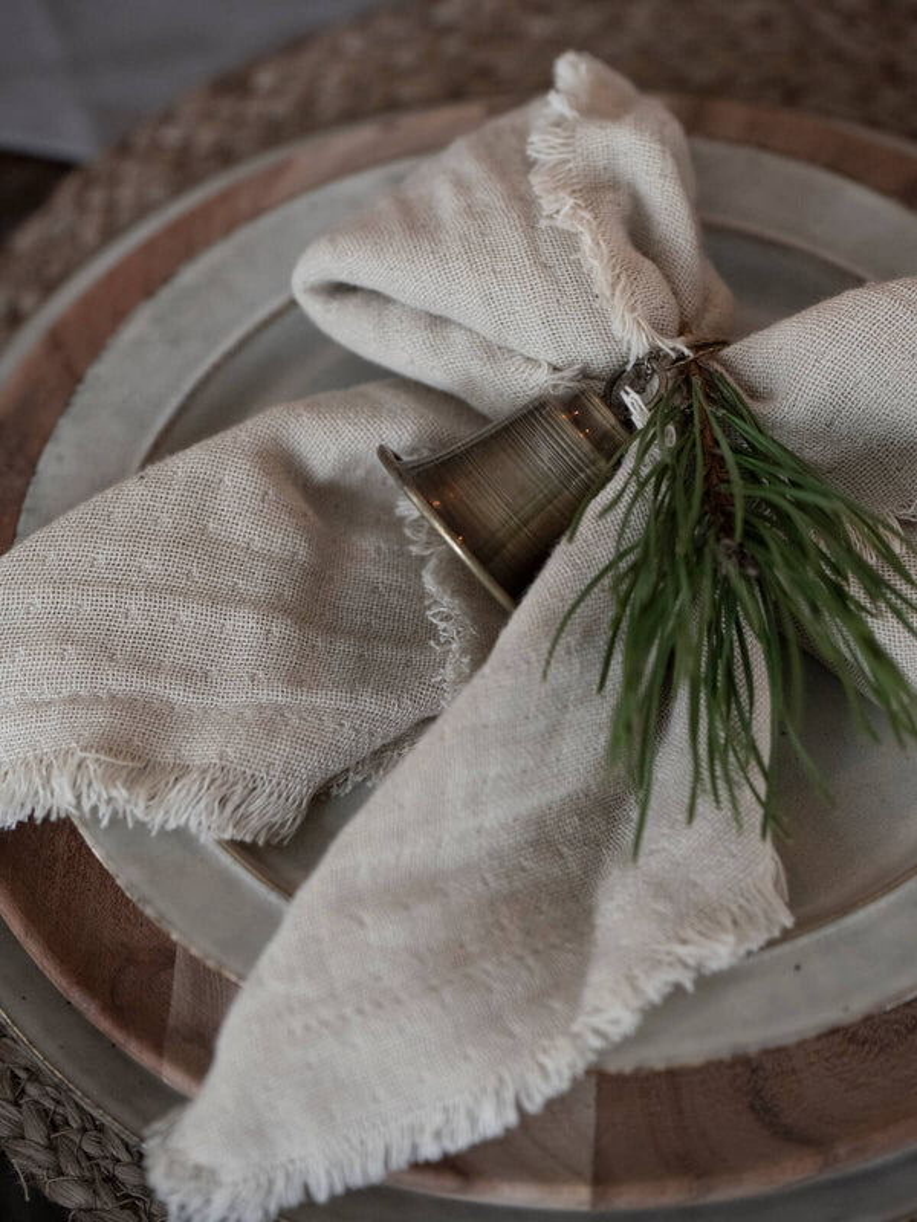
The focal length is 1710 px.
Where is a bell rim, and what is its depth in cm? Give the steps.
Position in the image: (443, 529)
Endpoints: (378, 449), (512, 610)
Apparent span = √((512 − 378)² + (610 − 449)²) = 209 px
Actual span ≈ 4.7 cm
Distance from the camera = focal length × actual span ÷ apparent span = 1710 × 4.7 ÷ 209 = 38.5 cm
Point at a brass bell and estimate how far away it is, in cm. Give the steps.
Position in the image: (514, 483)
Endpoints: (443, 535), (633, 373)
Apparent span = √((633 − 443)² + (535 − 373)²) = 250 px
Actual span ≈ 5.6 cm
Distance from the camera = focal length × actual span ÷ apparent span = 1710 × 5.6 ÷ 250 = 38.3 cm
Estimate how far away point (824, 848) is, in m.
0.380
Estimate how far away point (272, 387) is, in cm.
45.2
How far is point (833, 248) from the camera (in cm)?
45.8
